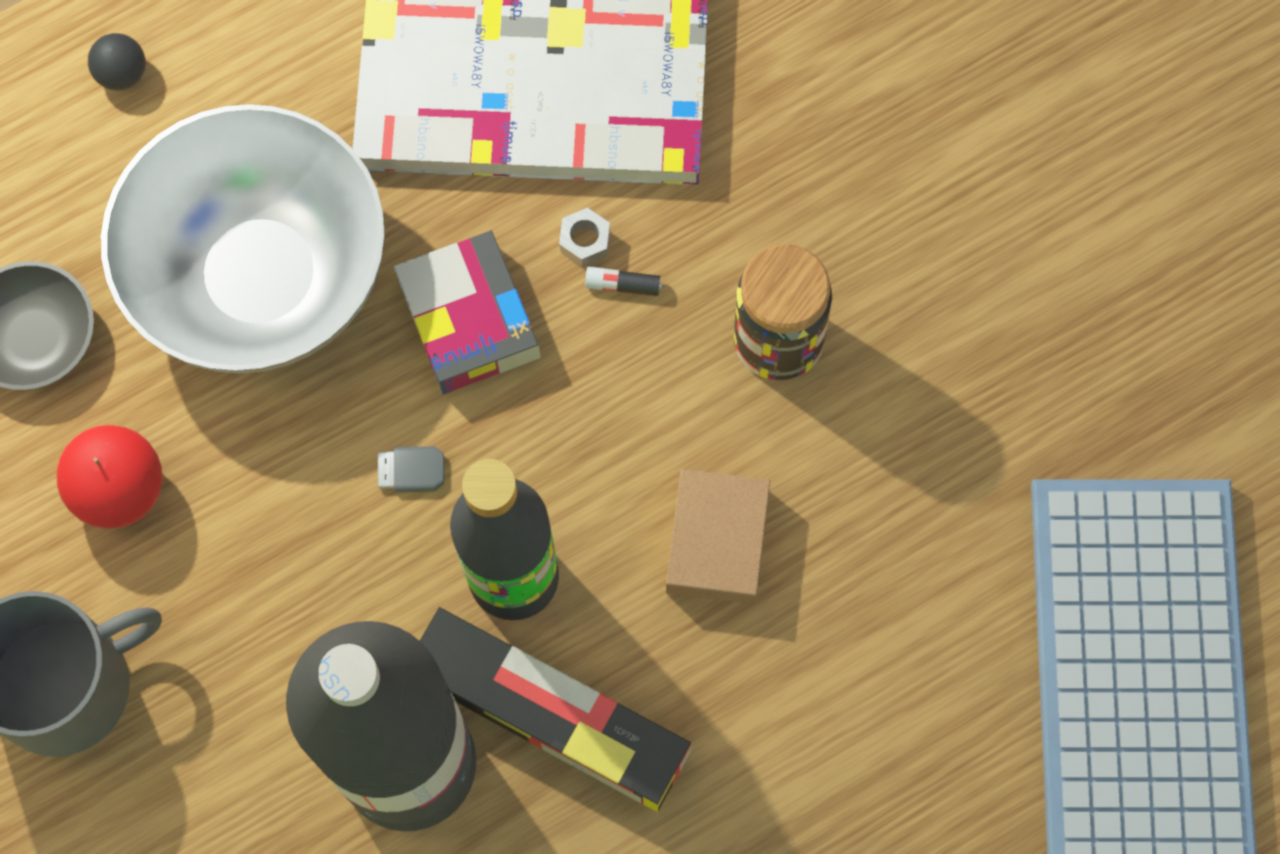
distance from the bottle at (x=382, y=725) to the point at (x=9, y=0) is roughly 160 centimeters
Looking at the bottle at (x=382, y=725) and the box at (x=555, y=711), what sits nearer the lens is the bottle.
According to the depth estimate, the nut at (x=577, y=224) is 167 centimeters from the camera.
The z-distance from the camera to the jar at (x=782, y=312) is 155 centimeters.
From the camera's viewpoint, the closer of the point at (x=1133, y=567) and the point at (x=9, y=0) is the point at (x=1133, y=567).
